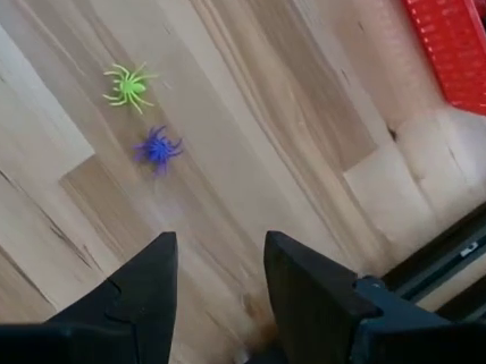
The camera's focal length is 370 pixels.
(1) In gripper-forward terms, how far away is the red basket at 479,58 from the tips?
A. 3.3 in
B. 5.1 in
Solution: B
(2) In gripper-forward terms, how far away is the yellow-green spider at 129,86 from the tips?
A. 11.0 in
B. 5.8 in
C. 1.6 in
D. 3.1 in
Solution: B
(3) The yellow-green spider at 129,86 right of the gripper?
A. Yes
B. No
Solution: B
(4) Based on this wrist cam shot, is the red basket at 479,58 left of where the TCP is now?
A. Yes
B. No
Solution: B
